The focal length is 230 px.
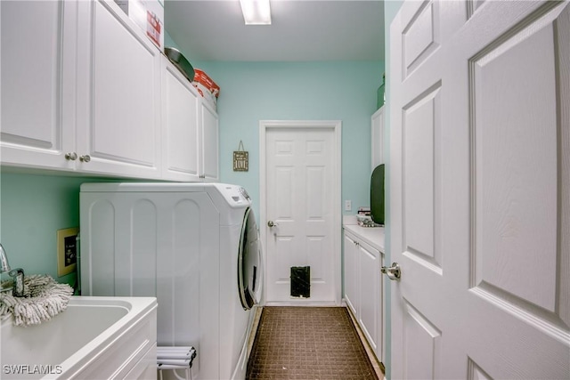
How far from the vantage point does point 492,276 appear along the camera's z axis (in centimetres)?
53

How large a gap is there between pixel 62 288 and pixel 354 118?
105 inches

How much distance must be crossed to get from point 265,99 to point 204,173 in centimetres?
112

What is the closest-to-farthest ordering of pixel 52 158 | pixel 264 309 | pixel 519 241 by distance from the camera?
pixel 519 241
pixel 52 158
pixel 264 309

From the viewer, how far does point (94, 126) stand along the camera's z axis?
91 centimetres

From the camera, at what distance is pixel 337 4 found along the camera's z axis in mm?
1755

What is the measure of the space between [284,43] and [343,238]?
6.96 feet

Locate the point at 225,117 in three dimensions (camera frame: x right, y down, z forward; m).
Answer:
(-0.67, -0.82, 2.59)

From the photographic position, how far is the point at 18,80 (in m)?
0.65

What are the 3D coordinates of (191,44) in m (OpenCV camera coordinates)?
(-0.92, -1.44, 2.24)

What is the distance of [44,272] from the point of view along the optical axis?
1.06m

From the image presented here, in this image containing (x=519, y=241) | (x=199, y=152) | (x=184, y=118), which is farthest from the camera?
(x=199, y=152)

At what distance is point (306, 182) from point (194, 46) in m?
1.82

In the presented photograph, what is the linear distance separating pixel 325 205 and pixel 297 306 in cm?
118

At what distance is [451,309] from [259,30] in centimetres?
236

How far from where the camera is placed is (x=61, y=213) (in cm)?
114

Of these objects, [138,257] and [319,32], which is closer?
[138,257]

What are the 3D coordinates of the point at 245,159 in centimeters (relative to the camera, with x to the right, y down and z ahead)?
(-45, -34, 257)

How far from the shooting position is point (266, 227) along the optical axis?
2.60 m

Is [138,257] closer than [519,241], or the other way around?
[519,241]

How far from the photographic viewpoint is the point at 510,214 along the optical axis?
0.48 m

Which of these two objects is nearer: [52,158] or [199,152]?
[52,158]

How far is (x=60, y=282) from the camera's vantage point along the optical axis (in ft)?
3.71
